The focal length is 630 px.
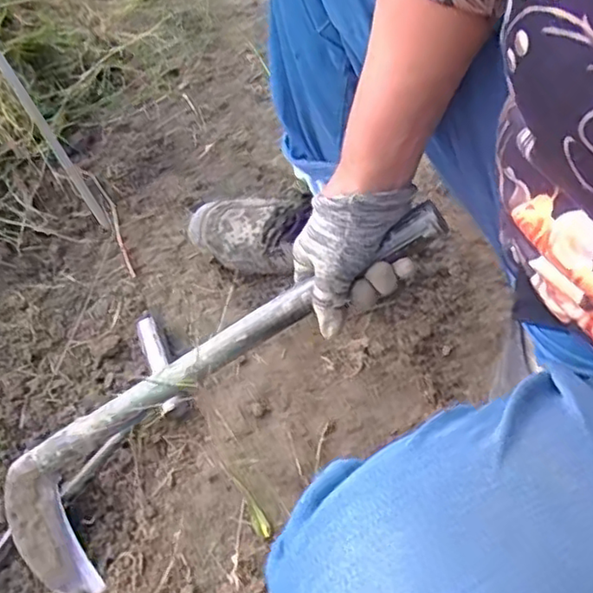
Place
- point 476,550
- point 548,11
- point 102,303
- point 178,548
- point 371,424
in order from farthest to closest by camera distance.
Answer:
point 102,303, point 371,424, point 178,548, point 548,11, point 476,550

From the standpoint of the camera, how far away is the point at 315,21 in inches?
18.37

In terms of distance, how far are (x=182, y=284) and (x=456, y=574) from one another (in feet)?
1.932

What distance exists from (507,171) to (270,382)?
37.6cm

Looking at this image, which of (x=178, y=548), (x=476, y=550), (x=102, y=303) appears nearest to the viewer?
(x=476, y=550)

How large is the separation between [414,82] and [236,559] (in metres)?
0.431

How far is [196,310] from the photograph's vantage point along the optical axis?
2.315ft

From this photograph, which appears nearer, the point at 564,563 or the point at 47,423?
the point at 564,563

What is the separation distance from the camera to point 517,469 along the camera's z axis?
0.666 ft

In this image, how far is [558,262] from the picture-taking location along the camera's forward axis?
284mm

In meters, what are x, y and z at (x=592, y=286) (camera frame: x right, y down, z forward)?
(0.119, -0.004, 0.264)

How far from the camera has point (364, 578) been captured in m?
0.174

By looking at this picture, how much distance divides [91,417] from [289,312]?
0.214 meters

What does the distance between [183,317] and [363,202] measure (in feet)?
1.116

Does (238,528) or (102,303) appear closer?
(238,528)

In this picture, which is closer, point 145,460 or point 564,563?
point 564,563

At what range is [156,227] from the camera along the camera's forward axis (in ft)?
2.523

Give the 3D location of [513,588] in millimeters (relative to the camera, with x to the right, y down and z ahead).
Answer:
(56, 76, 168)

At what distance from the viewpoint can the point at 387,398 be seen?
649 mm

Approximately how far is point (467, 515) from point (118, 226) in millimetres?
655

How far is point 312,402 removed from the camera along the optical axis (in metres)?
0.645

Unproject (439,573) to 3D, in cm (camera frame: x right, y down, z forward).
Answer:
(3.7, 7.3, 17.0)

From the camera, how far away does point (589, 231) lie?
266 millimetres
